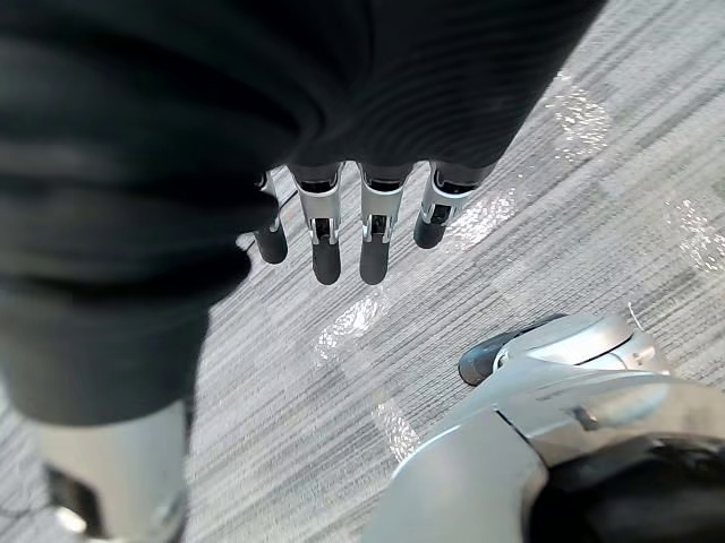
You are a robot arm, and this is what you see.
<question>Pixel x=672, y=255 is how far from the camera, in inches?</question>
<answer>17.9 inches</answer>
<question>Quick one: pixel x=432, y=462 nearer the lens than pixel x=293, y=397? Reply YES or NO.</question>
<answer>YES</answer>
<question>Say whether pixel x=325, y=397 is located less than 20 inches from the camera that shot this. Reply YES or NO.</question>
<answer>NO</answer>
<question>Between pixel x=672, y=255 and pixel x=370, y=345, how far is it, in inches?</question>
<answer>17.8 inches</answer>
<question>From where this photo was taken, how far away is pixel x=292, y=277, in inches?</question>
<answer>26.7 inches</answer>
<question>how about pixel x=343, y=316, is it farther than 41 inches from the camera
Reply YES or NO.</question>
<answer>NO</answer>
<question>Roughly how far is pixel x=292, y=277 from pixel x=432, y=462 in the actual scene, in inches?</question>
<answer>22.9 inches</answer>
